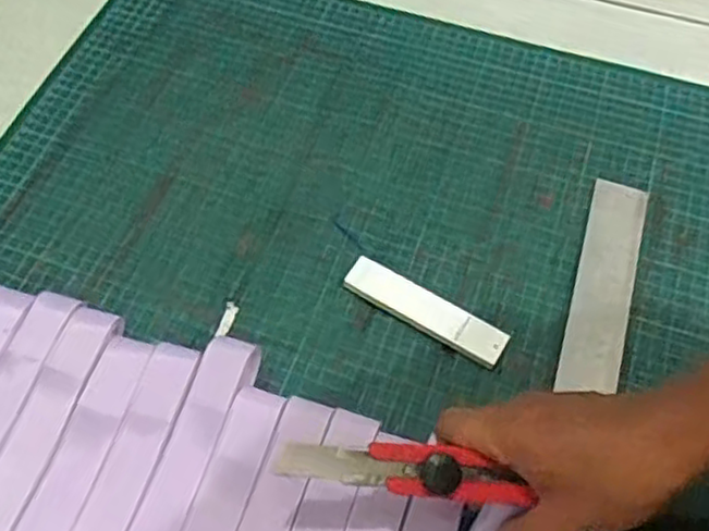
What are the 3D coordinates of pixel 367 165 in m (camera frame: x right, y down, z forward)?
(0.010, -0.078, 0.583)

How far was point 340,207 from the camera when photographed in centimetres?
56.0

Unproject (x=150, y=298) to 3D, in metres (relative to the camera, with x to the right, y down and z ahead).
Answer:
(-0.142, 0.023, 0.518)

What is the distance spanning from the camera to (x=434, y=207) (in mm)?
564

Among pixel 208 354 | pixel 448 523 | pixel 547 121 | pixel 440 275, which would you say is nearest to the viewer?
pixel 448 523

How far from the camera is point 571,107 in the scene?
618 mm

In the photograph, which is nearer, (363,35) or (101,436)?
(101,436)

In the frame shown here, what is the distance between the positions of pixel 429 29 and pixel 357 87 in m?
0.10

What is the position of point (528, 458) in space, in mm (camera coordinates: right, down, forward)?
(90, 100, 389)

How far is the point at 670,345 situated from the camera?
50.8 centimetres

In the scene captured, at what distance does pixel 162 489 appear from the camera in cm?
44.0

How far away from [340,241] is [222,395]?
146 mm

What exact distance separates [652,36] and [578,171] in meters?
0.19

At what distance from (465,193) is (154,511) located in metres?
0.32

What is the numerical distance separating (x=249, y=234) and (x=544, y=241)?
0.22 m

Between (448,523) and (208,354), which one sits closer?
(448,523)

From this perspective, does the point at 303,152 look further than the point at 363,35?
No

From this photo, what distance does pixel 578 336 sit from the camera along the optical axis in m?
0.51

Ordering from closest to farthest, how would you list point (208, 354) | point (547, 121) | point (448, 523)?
point (448, 523), point (208, 354), point (547, 121)

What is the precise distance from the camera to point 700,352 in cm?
50.4

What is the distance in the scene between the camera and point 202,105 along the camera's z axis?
2.005 feet

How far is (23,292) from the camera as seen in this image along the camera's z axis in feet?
1.66

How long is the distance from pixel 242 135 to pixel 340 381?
221mm
